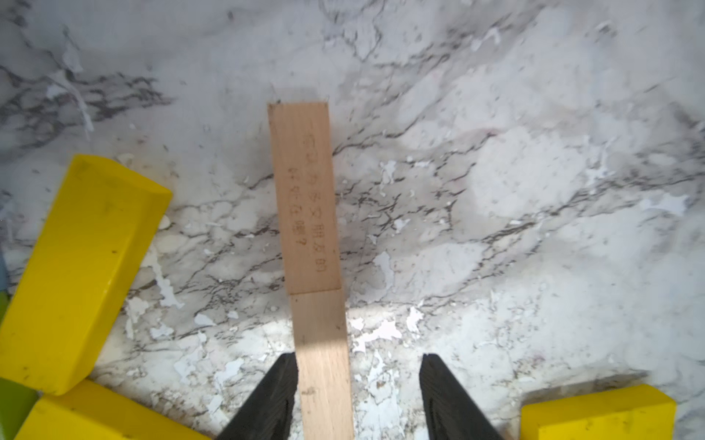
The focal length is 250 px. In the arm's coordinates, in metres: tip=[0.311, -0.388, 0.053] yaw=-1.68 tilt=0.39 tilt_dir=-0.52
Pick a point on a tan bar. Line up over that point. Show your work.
Tan bar: at (324, 362)
Spot straight below the gripper: (350, 339)
Offset right in the picture ≈ -0.012 m
Offset up in the picture ≈ -0.009 m
Picture right, in the arm's axes = (cos(yaw), sin(yaw)) = (cos(-1.68), sin(-1.68)) = (-0.109, -0.994)
Picture up, in the arm's axes = (-sin(yaw), cos(yaw)) = (0.994, -0.109)
Move = offset right × picture right + offset up × picture up = -0.012 × (-0.109, -0.994) + (-0.009) × (0.994, -0.109) = (-0.008, 0.013) m
Target = tip + move = (0.311, -0.388) + (-0.008, 0.013) = (0.303, -0.375) m
Length of the move = √((-0.008)² + 0.013²) = 0.015 m
Already lined up (within 0.02 m)? 0.015 < 0.02, so yes
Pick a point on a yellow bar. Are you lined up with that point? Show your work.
Yellow bar: at (77, 274)
Spot straight below the gripper: (350, 339)
Offset right in the picture ≈ -0.108 m
Offset up in the picture ≈ 0.031 m
Picture right, in the arm's axes = (cos(yaw), sin(yaw)) = (cos(-1.68), sin(-1.68)) = (-0.109, -0.994)
Picture up, in the arm's axes = (-sin(yaw), cos(yaw)) = (0.994, -0.109)
Move = offset right × picture right + offset up × picture up = -0.108 × (-0.109, -0.994) + 0.031 × (0.994, -0.109) = (0.043, 0.104) m
Target = tip + move = (0.311, -0.388) + (0.043, 0.104) = (0.354, -0.284) m
Length of the move = √(0.043² + 0.104²) = 0.113 m
Lined up (within 0.02 m)? 0.113 ≥ 0.02, so no
